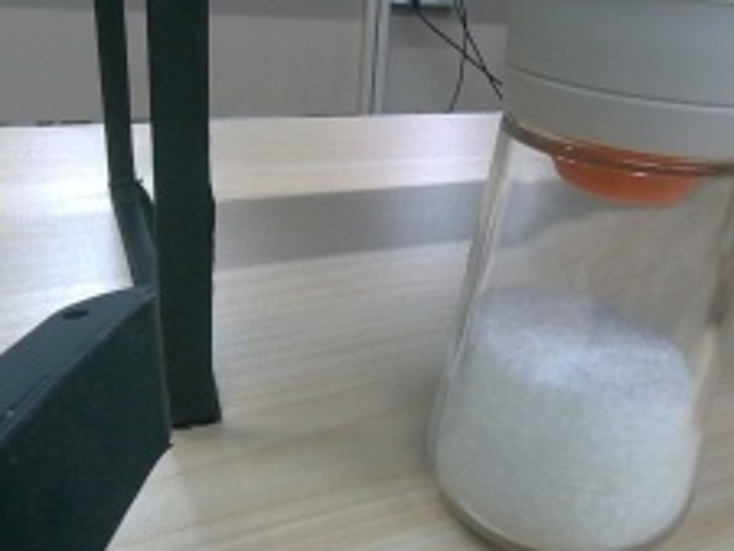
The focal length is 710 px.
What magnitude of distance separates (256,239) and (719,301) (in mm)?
241

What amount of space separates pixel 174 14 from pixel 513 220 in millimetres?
89

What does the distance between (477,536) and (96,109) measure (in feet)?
4.823

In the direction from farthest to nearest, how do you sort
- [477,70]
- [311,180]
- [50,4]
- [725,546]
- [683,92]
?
[477,70]
[50,4]
[311,180]
[725,546]
[683,92]

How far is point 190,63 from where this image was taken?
6.58 inches

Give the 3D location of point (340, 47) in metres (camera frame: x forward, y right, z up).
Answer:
(1.639, -0.058, 0.528)

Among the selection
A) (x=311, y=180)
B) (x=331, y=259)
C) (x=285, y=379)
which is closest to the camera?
(x=285, y=379)

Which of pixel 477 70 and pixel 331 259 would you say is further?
pixel 477 70

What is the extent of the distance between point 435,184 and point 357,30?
4.255 feet

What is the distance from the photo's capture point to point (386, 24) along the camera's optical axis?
1.675 metres

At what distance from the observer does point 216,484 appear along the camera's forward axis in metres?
0.197

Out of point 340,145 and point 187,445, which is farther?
point 340,145

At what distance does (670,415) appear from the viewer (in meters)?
0.157

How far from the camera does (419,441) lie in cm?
21.9

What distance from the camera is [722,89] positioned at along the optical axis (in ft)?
0.402

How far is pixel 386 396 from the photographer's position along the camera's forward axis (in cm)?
24.0

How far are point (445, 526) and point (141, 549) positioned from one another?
7.6cm

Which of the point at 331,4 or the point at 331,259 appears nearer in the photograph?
the point at 331,259

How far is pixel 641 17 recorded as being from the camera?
120mm

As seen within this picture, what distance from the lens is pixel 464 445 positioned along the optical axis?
0.178m

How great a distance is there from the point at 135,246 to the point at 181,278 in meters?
0.134

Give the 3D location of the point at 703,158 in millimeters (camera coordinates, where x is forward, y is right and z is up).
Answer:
(130, 64, 22)

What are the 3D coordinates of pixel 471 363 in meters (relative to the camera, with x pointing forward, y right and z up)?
(0.172, 0.026, -0.021)
